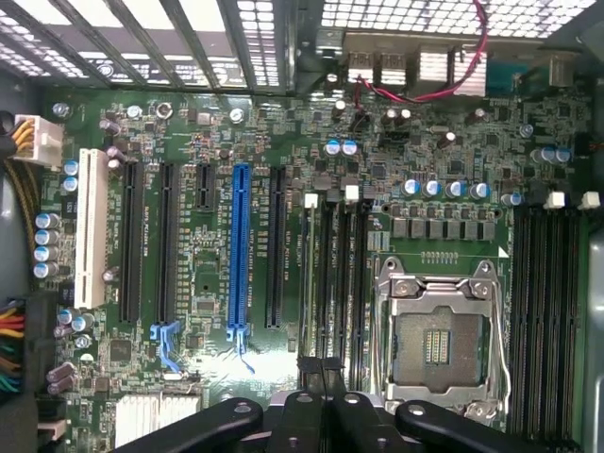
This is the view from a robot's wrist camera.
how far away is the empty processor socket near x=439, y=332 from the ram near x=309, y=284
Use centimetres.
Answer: 8.1 cm
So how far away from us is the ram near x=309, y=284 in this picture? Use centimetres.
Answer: 21.4 cm
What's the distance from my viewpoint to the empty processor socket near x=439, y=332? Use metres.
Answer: 0.215 m
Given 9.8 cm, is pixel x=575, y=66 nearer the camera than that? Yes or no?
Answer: no
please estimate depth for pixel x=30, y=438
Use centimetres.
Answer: 18.4 cm
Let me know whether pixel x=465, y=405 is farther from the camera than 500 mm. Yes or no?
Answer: no
